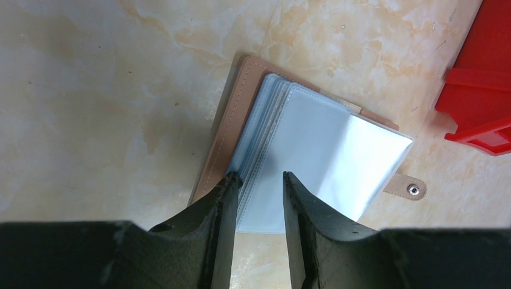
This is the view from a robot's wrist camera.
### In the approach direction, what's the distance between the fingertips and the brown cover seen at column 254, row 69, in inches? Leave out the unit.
1.6

